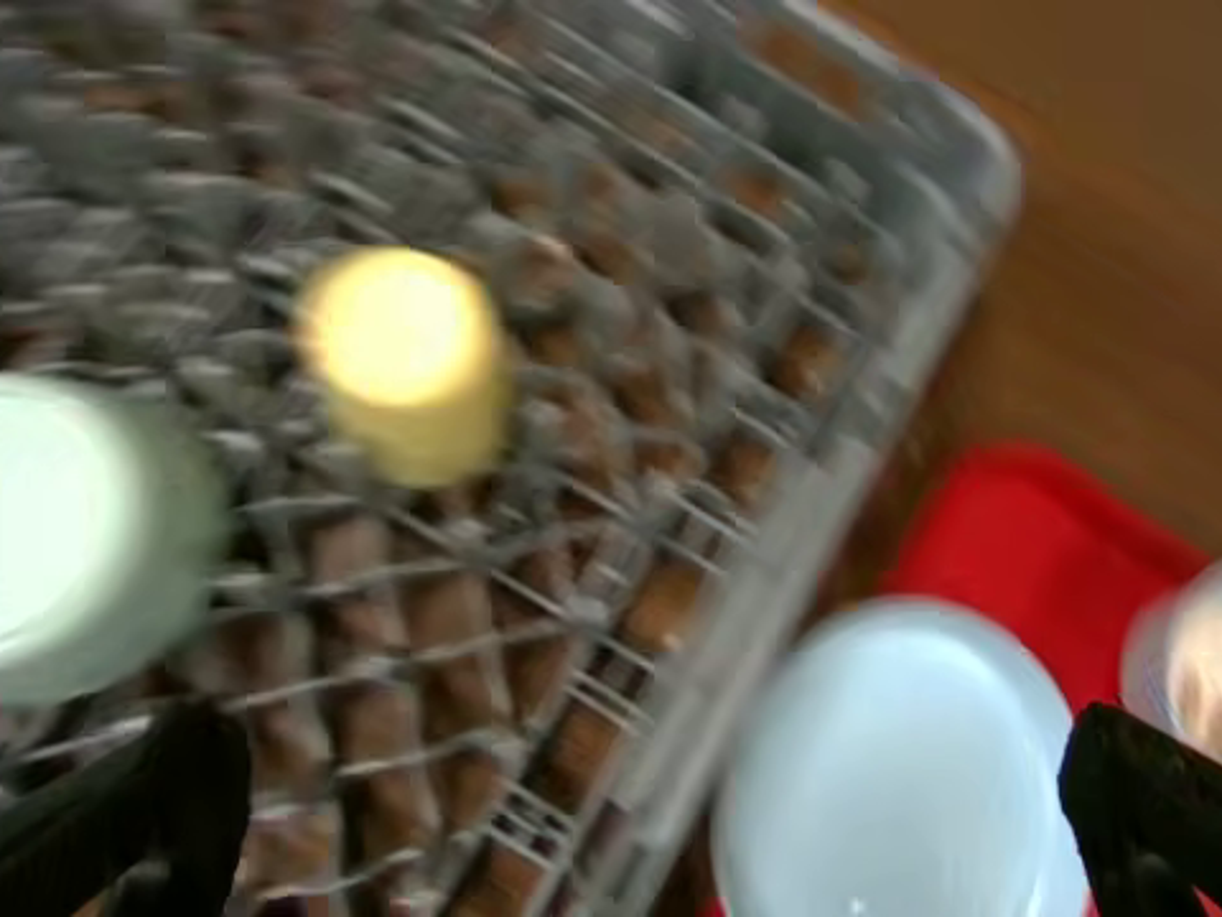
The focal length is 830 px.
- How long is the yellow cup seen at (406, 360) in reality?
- about 10.0 centimeters
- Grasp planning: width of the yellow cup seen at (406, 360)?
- about 6.7 centimeters
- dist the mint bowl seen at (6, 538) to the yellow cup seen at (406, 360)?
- about 13.2 centimeters
